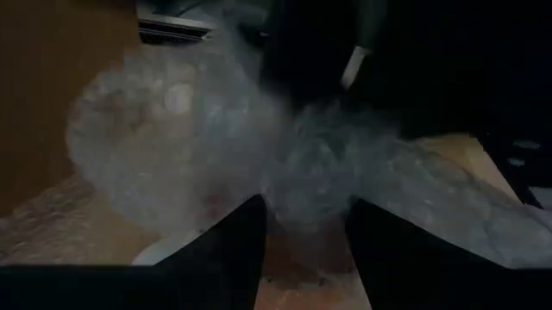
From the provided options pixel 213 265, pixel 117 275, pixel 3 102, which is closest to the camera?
pixel 117 275

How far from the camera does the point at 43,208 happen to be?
0.708 ft

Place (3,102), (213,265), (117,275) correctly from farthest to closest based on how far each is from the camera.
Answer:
(3,102), (213,265), (117,275)

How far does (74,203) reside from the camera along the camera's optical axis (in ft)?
0.74

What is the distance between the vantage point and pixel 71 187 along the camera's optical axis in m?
0.23

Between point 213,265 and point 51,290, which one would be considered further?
point 213,265

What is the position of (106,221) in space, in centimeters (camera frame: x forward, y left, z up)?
(21.8, 13.5, -5.0)

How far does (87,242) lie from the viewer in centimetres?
20.3

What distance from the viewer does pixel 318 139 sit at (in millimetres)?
108

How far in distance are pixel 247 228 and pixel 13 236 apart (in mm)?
221

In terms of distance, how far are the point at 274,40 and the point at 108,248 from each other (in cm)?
19.6

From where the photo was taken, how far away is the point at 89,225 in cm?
21.4

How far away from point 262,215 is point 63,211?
0.687 feet

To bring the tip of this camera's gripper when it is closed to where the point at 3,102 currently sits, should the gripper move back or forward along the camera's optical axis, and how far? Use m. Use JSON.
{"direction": "forward", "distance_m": 0.061}

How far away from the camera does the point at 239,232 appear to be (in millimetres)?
72

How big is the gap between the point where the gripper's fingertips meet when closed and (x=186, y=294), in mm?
76

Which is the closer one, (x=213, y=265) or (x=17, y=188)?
(x=213, y=265)

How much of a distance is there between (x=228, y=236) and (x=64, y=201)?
8.79 inches

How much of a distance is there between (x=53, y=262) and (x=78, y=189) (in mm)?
65

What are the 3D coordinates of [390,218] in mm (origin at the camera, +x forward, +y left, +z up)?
(81, -33, -18)

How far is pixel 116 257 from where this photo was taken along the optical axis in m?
0.20

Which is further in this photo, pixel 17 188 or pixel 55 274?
pixel 17 188

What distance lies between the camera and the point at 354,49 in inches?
3.51

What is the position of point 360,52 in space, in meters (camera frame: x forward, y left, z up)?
(0.090, -0.026, 0.034)

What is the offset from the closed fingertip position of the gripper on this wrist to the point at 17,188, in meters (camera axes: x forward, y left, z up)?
(0.094, 0.202, -0.003)

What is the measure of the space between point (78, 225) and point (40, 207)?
35 millimetres
